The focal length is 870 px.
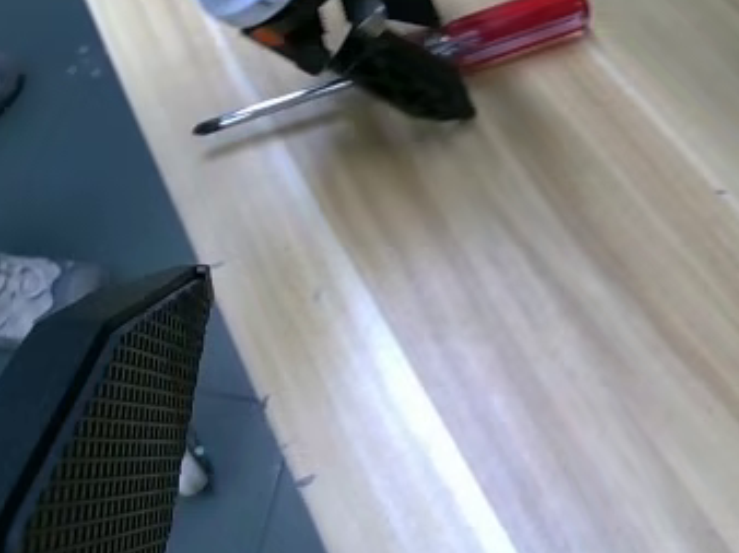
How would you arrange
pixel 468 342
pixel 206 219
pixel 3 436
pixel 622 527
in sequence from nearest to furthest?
pixel 3 436
pixel 622 527
pixel 468 342
pixel 206 219

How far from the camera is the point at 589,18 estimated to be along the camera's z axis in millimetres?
376

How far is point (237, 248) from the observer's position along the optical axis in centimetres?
36.0

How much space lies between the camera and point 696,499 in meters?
0.275

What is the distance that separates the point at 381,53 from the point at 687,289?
0.147 metres

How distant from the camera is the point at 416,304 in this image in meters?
0.331

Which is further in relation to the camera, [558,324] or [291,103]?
[291,103]

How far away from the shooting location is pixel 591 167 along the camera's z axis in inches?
13.60

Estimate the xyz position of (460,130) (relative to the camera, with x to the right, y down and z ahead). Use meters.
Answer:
(0.039, -0.063, 0.368)

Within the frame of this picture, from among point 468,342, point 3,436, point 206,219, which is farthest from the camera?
point 206,219

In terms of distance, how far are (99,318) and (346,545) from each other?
22.7 centimetres

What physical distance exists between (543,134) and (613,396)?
119 mm

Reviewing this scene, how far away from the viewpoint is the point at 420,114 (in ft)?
1.196

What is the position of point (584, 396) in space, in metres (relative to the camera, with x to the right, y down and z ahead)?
(0.074, 0.041, 0.299)

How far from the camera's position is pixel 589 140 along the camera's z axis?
1.155 feet

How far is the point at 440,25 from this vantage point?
0.379 metres

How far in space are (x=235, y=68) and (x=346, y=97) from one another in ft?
0.199

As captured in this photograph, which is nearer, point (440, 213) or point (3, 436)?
point (3, 436)

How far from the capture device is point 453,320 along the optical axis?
1.063 feet

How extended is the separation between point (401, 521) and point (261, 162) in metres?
0.168

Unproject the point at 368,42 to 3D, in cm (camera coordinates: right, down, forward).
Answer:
(0.0, -9.1, 33.2)

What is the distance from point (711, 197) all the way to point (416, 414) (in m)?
0.141

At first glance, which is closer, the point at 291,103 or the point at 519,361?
the point at 519,361
